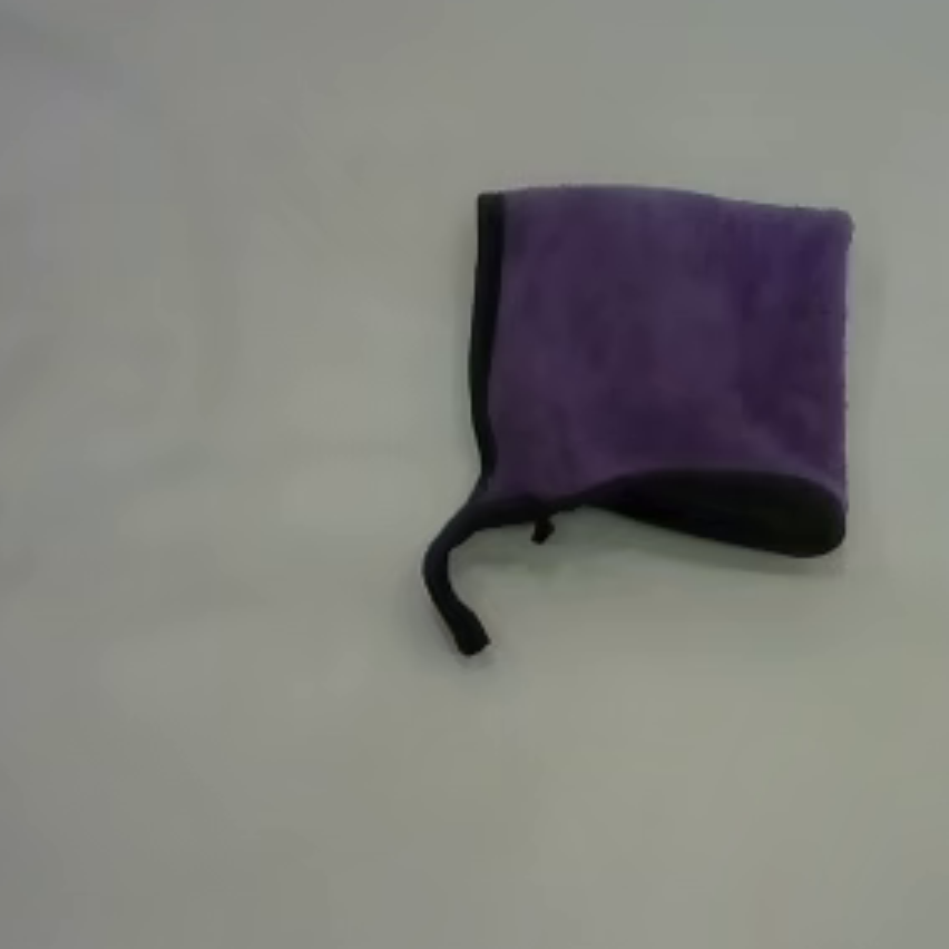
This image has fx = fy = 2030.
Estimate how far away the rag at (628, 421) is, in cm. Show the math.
Real size ≈ 10.6 cm
Opposite edges: (471, 419), (845, 424)
Size in pixels = sqrt((845 - 471)^2 + (424 - 419)^2) = 374 px
Depth = focal length * real size / size in pixels = 2030 * 10.6 / 374 = 57.5 cm
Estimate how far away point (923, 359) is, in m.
0.598
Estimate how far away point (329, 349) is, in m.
0.596
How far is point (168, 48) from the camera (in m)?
0.655
